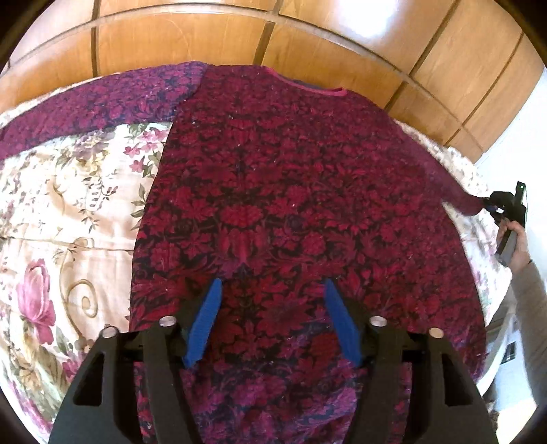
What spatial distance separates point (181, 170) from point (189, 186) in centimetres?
2.0

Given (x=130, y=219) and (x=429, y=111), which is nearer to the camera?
(x=130, y=219)

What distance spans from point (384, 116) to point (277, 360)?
39.9cm

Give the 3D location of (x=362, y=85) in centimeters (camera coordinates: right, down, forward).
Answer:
(21.3, -33.9, 38.1)

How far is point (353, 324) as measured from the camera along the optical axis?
0.074 metres

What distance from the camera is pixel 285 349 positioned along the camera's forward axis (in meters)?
0.099

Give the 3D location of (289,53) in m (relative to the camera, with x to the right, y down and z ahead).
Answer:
(0.032, -0.346, 0.311)

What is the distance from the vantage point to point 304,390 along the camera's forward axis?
0.288 ft

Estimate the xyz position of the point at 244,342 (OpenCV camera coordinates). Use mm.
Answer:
(-15, 59, 96)

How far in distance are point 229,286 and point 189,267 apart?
0.98 inches

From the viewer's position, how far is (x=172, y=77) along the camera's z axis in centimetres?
20.0

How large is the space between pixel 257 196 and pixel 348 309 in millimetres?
98

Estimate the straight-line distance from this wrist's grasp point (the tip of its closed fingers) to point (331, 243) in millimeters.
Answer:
49

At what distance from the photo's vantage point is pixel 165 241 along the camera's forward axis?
112 millimetres

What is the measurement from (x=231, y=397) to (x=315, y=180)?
16.5 cm

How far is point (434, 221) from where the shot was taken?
210 mm

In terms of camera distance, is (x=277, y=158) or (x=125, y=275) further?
(x=277, y=158)

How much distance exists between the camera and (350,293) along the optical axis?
0.418 feet

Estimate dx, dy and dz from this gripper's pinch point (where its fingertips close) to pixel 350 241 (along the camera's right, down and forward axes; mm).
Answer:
(59, -25, 20)

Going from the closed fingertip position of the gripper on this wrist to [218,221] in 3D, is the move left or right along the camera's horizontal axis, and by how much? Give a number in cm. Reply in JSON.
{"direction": "left", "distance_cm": 3.4}

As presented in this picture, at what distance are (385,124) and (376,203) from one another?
0.681 feet

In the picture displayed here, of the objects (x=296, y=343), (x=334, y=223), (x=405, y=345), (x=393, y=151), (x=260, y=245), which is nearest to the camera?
(x=405, y=345)

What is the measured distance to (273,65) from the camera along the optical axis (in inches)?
13.11

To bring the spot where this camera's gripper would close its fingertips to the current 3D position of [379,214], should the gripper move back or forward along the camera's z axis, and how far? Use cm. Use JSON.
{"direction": "forward", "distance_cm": 4.6}

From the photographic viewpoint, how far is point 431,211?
21.9 cm

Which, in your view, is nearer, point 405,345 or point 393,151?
point 405,345

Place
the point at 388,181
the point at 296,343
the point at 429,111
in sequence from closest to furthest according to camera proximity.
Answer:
the point at 296,343 → the point at 388,181 → the point at 429,111
